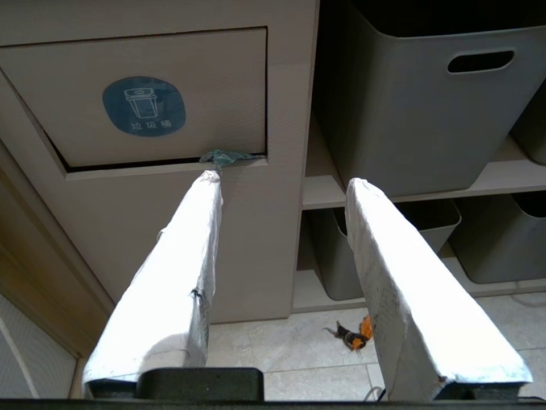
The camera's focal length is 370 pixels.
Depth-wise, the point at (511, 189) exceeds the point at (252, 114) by 0.198 m.
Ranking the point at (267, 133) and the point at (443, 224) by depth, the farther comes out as the point at (443, 224).
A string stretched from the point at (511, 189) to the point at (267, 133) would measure 0.479 m.
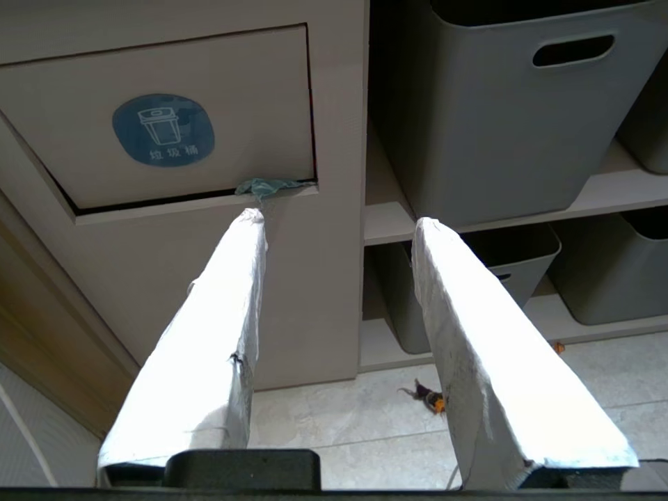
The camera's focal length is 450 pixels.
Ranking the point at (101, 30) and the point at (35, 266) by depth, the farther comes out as the point at (35, 266).
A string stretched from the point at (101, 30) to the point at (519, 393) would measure 0.424 m.
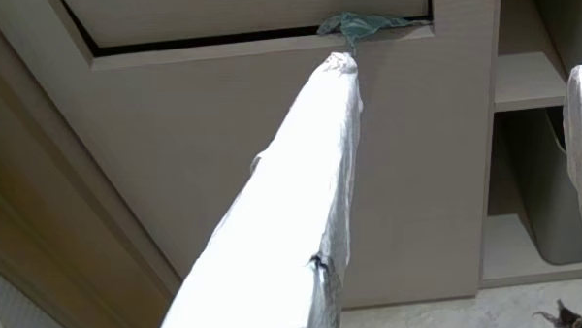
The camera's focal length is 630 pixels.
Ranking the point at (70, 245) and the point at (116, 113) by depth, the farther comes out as the point at (70, 245).
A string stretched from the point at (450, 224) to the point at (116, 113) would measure 0.416 m.
